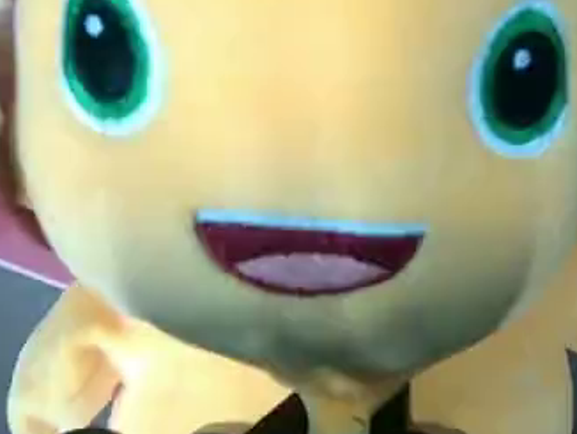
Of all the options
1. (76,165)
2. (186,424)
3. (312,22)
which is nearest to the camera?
(312,22)

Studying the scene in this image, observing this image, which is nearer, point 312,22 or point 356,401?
point 312,22

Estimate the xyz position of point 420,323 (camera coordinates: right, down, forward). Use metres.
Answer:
(0.021, 0.017, 0.108)

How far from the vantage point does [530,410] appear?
0.724 ft

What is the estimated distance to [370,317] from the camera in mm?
106

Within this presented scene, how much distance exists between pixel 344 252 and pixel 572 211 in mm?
39

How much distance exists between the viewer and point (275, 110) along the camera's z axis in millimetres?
91

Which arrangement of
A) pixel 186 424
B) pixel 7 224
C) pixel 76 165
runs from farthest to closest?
pixel 7 224
pixel 186 424
pixel 76 165

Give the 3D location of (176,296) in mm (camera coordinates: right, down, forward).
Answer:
(-17, 12, 110)

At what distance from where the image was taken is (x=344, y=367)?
11.6 cm

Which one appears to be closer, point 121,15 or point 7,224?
point 121,15

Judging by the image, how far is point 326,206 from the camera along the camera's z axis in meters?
0.095

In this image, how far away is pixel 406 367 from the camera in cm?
11.6

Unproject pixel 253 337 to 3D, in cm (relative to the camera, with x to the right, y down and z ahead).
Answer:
(-0.5, 1.9, 11.2)

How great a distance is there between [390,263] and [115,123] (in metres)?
0.044

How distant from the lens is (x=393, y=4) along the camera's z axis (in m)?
0.085

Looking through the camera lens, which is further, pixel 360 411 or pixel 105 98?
pixel 360 411

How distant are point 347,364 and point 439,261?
1.04 inches

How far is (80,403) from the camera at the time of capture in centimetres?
26.8

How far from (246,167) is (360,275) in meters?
0.023

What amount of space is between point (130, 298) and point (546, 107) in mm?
71

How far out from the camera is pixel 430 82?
0.289 ft

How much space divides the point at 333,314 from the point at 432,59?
0.042 m
